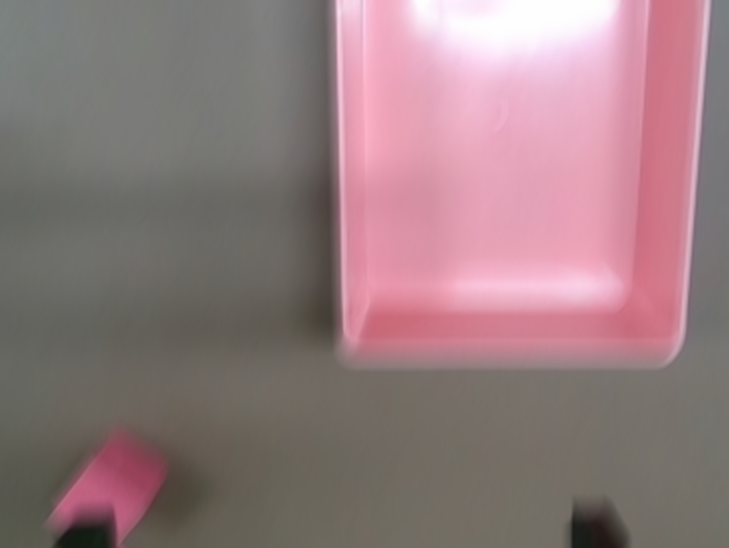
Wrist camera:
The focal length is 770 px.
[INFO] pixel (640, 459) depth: 670 mm
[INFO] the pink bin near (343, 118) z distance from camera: 529 mm
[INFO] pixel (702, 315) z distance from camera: 631 mm
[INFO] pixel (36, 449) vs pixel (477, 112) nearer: pixel (477, 112)
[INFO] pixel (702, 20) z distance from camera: 482 mm
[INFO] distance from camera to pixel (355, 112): 583 mm
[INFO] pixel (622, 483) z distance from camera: 678 mm
